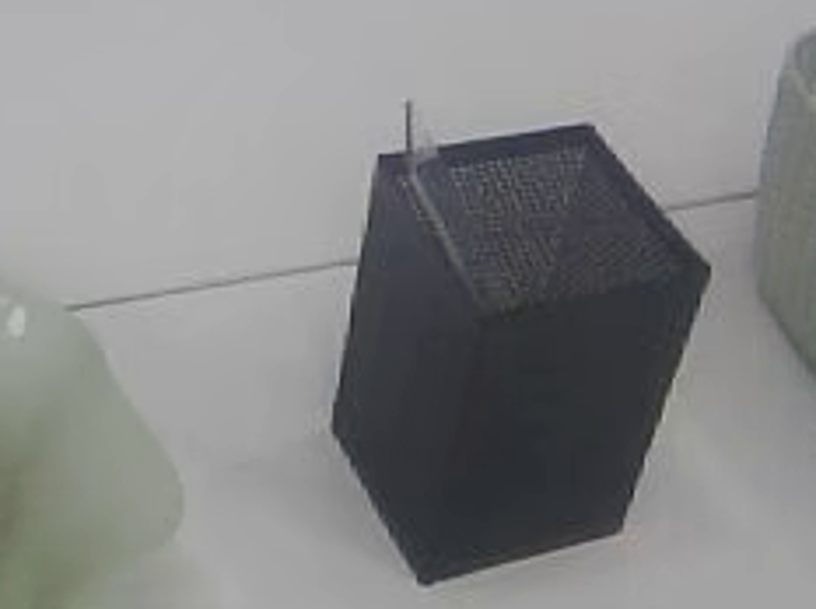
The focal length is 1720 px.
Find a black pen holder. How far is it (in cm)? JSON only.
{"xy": [527, 292], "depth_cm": 44.8}
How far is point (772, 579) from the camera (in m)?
0.534
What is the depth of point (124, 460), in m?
0.466
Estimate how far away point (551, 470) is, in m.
0.497
